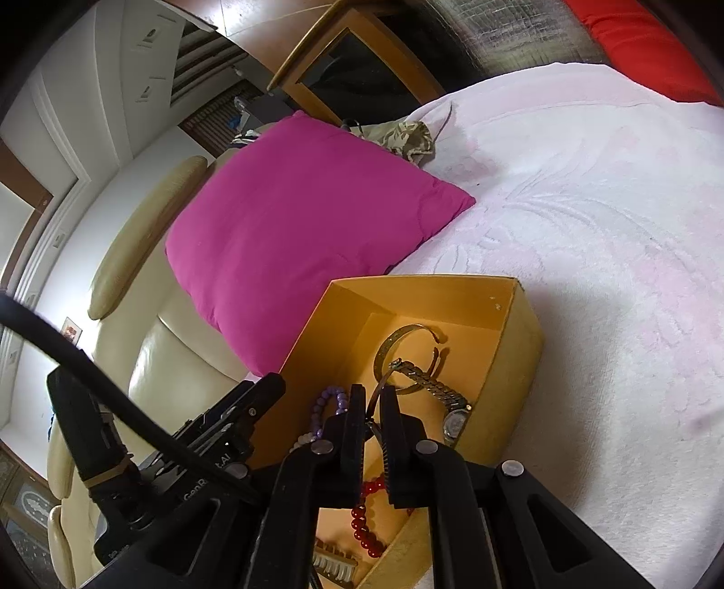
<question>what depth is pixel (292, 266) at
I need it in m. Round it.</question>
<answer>It's about 0.30 m away.</answer>
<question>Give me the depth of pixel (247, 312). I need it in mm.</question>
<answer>Estimated at 308 mm.</answer>
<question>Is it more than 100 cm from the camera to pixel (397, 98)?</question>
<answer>No.</answer>
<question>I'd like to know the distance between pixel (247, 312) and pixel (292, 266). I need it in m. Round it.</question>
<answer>My estimate is 0.08 m.</answer>
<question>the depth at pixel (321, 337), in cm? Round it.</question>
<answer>Pixel (321, 337) sits about 27 cm away.</answer>
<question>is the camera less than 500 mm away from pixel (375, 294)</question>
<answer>Yes.</answer>
